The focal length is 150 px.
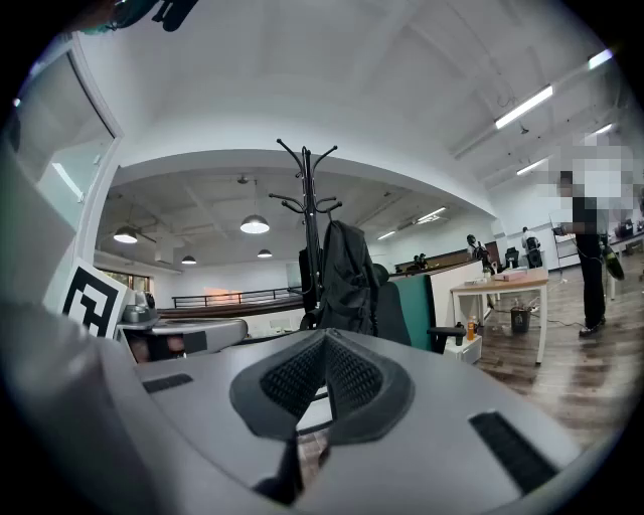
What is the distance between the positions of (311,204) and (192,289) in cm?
641.7

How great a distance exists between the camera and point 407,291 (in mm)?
1188

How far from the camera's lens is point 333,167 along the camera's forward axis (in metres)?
1.338

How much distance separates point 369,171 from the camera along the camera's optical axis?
1.445 meters

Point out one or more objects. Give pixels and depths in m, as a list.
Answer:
- backpack (347, 273): 0.434 m

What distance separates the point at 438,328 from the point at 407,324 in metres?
0.396

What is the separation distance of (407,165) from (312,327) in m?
2.085

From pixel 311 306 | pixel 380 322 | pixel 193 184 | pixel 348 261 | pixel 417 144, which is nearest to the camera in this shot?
pixel 348 261

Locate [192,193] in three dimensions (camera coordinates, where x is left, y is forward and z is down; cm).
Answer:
(278.8, 246.0, -132.6)

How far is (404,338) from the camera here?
871mm

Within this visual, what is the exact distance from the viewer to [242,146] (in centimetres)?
94.9

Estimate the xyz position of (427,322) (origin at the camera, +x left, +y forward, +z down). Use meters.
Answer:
(-0.966, 1.224, 0.626)

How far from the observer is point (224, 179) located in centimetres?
242.6

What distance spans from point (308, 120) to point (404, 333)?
205.4 centimetres

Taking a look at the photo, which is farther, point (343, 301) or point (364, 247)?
point (364, 247)

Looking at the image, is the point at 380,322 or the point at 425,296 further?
the point at 425,296

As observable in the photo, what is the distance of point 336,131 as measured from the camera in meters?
1.317

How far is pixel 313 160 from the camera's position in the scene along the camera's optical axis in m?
1.208
